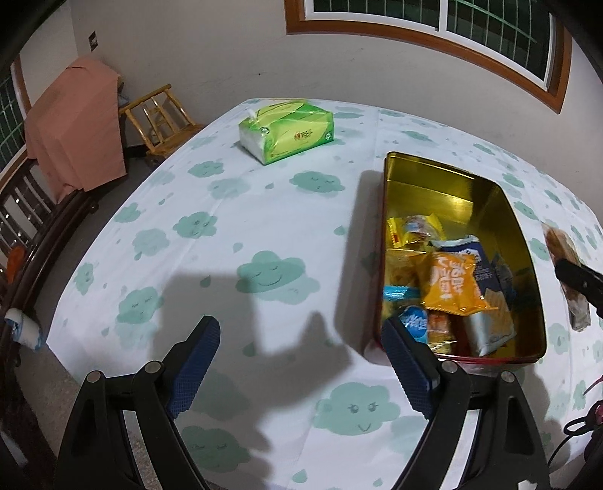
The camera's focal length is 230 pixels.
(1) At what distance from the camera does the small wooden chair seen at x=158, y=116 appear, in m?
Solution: 1.149 m
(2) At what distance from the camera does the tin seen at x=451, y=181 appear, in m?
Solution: 0.250 m
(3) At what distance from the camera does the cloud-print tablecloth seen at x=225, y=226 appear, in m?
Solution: 0.258 m
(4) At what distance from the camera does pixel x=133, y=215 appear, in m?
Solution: 0.289 m
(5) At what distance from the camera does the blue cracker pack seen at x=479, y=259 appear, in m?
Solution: 0.177 m
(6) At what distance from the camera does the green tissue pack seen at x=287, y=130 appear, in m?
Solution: 0.306 m
